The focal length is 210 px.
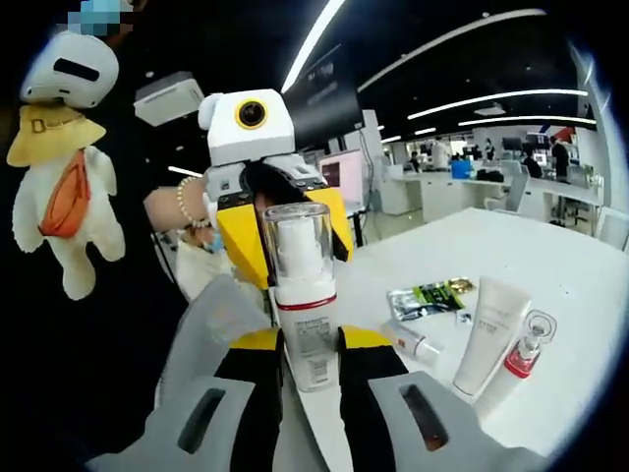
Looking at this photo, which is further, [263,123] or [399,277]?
[399,277]

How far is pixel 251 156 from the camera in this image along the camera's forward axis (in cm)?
17.0

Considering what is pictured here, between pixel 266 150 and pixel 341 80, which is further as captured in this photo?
pixel 341 80

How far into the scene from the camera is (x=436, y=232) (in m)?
0.755

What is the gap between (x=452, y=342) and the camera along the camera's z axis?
267 mm

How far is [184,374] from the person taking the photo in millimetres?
178

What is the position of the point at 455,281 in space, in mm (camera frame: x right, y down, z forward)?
(361, 110, 422)

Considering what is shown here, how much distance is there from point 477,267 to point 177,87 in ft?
9.869

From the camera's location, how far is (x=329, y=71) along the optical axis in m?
0.594

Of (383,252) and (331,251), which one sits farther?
(383,252)

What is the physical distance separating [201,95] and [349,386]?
3.078 m

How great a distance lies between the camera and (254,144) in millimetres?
164

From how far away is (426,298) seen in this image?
0.401 meters

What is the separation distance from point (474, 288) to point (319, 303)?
48.3cm

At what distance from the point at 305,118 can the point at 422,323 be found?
885mm

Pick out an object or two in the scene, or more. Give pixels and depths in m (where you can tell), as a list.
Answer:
- green sachet (426, 297): 0.403 m
- white tube (490, 327)
- pump bottle (304, 305): 0.090 m
- white table (560, 256)
- red collar (518, 368)
- thin vial (415, 341): 0.274 m

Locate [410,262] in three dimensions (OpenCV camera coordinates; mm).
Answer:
(307, 75, 591)

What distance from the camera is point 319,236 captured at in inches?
3.45
